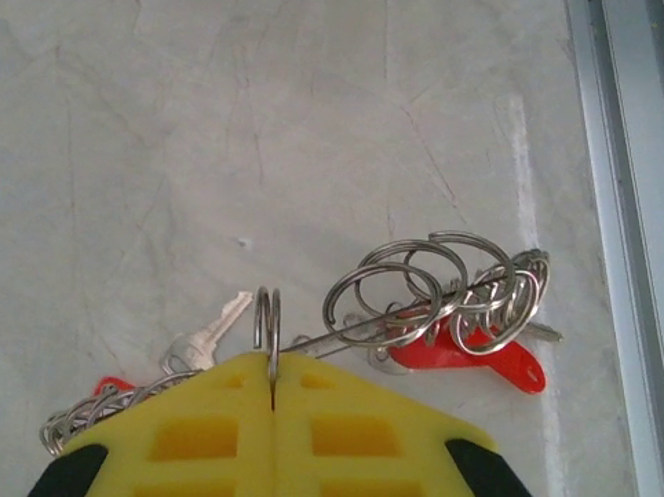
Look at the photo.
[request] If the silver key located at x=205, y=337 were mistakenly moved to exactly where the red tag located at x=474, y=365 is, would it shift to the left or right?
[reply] right
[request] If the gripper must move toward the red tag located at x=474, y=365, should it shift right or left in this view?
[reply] right
